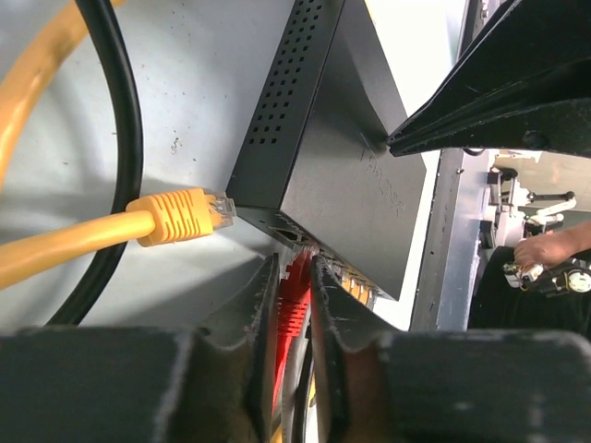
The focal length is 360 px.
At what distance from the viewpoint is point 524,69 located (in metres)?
0.104

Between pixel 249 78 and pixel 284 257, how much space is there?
78 mm

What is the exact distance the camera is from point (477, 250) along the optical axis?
0.850m

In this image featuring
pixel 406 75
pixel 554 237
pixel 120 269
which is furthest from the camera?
pixel 554 237

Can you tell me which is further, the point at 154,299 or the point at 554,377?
the point at 154,299

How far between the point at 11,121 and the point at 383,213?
6.56 inches

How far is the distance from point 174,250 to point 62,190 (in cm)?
3.8

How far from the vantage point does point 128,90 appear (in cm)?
7.6

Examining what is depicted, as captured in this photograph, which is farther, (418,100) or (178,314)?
(418,100)

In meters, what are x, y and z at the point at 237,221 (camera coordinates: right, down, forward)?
(-0.023, -0.001, 0.138)

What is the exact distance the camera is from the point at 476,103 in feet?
0.423

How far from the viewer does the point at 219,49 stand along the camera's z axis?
4.75 inches

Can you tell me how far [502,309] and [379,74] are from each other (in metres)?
0.882

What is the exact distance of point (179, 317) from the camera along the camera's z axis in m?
0.119

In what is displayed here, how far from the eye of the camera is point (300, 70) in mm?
133

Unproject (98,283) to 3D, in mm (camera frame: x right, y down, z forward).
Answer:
(-47, 14, 84)

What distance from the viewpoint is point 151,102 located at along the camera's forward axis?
102 millimetres

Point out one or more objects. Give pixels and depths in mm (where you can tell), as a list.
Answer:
- red plug (295,293): 144 mm
- switch (342,157): 149 mm
- black cable (122,138)
- loose yellow plug (180,217): 90 mm
